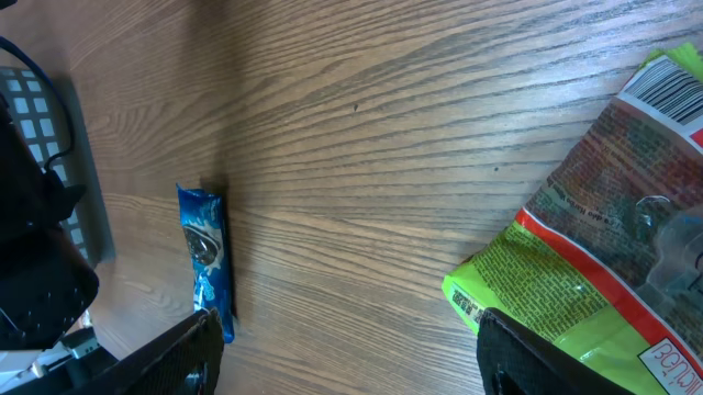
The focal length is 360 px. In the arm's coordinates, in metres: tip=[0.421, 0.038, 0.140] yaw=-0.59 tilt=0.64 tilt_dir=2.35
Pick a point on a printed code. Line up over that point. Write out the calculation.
Printed code: at (667, 88)
Where the gripper would land: (497, 194)
Error right in the image ≈ 0.062 m
Error up in the image ≈ 0.061 m
Image right, in the arm's axes = (cos(yaw), sin(yaw)) = (cos(-0.59), sin(-0.59)) = (0.831, -0.556)
Image up, in the arm's axes = (-sin(yaw), cos(yaw)) = (0.556, 0.831)
Move = error right × image right + error up × image up = 0.062 × (0.831, -0.556) + 0.061 × (0.556, 0.831) = (0.085, 0.016) m
Goal = tip + move = (0.421, 0.038) + (0.085, 0.016) = (0.506, 0.054) m
Distance to move = √(0.085² + 0.016²) = 0.086 m
Lined up already (within 0.02 m)? 0.086 ≥ 0.02, so no
